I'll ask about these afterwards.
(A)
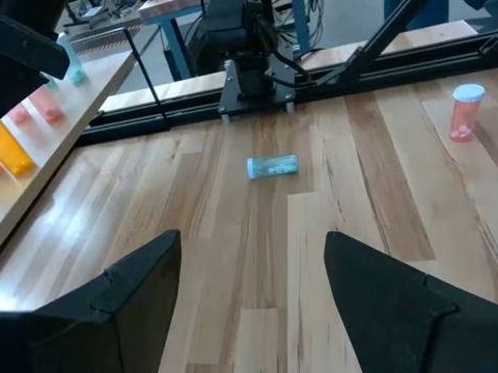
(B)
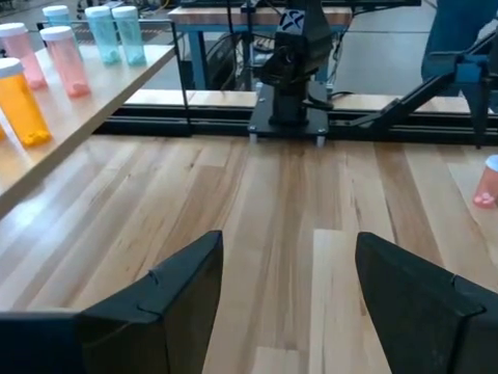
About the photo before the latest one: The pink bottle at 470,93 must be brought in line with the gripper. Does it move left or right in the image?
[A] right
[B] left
[B]
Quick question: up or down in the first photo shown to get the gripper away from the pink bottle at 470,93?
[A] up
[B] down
[B]
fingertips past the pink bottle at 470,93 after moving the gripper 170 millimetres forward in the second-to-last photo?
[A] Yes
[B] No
[B]
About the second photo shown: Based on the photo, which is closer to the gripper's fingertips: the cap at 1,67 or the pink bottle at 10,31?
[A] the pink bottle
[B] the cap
[B]
